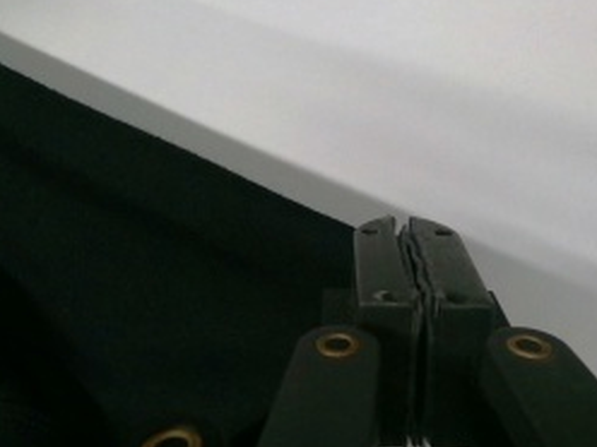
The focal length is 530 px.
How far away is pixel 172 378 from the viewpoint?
20.2cm

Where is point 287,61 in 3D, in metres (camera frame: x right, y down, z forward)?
(-0.004, -0.074, 0.239)

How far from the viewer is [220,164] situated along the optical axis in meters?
0.22

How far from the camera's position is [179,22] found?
0.27 meters

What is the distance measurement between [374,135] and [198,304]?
0.315ft

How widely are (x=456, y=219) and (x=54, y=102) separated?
0.20 metres

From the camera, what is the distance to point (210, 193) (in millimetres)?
220

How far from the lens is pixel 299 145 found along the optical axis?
0.22 m

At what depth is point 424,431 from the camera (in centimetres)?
7.8

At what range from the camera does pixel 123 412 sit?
20.4 cm

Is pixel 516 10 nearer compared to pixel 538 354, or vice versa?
pixel 538 354

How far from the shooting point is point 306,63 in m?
0.23

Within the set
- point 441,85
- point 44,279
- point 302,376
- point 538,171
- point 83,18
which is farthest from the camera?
point 83,18

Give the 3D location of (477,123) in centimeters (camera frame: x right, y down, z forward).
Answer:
(7.0, -3.9, 19.8)

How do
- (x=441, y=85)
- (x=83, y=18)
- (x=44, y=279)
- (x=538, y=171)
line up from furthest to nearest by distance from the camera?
(x=83, y=18)
(x=44, y=279)
(x=441, y=85)
(x=538, y=171)

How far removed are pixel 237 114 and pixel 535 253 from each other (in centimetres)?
13.7

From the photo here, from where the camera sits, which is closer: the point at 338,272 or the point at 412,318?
the point at 412,318

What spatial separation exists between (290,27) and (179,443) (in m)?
0.22

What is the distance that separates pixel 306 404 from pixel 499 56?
190mm

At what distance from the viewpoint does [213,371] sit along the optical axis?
197 millimetres

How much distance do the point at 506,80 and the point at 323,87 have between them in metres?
0.08

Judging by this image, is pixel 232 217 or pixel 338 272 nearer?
pixel 338 272

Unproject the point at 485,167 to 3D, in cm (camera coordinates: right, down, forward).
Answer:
(7.0, -2.1, 19.0)
